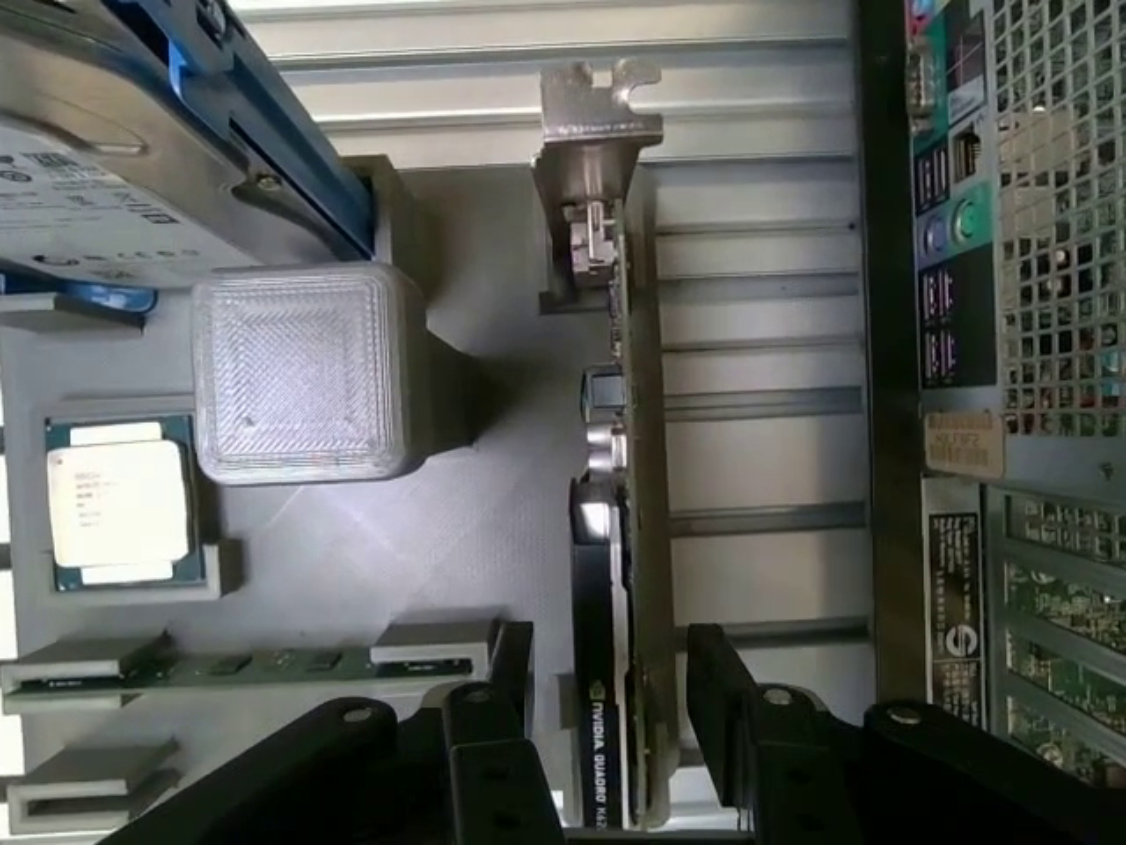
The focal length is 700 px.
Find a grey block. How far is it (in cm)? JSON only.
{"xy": [308, 370], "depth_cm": 9.0}
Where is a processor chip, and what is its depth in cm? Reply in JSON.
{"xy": [115, 500], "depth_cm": 21.2}
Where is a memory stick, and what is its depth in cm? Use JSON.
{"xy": [264, 664], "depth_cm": 21.9}
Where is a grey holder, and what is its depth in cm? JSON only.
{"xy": [475, 511], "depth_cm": 22.9}
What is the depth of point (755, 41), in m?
0.231
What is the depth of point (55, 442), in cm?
21.5
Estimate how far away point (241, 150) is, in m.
0.123
